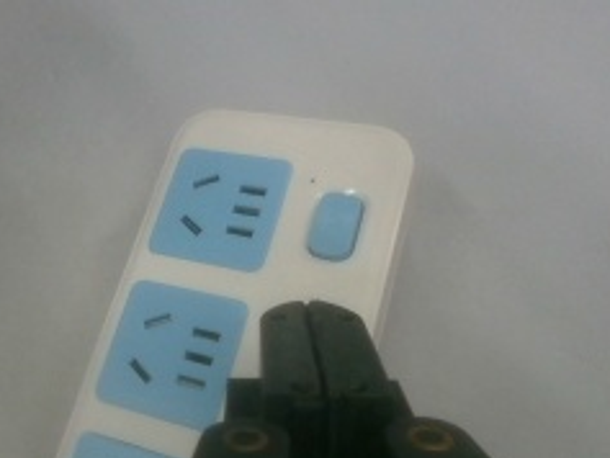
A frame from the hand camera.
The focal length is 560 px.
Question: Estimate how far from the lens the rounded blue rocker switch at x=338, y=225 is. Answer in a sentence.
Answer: From the lens, the rounded blue rocker switch at x=338, y=225 is about 145 mm away.

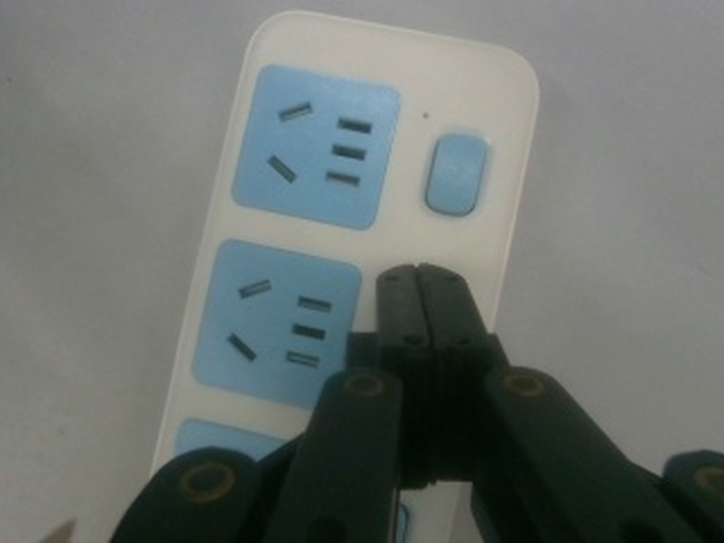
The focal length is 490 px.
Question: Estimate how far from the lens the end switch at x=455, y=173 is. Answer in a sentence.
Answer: From the lens, the end switch at x=455, y=173 is about 105 mm away.

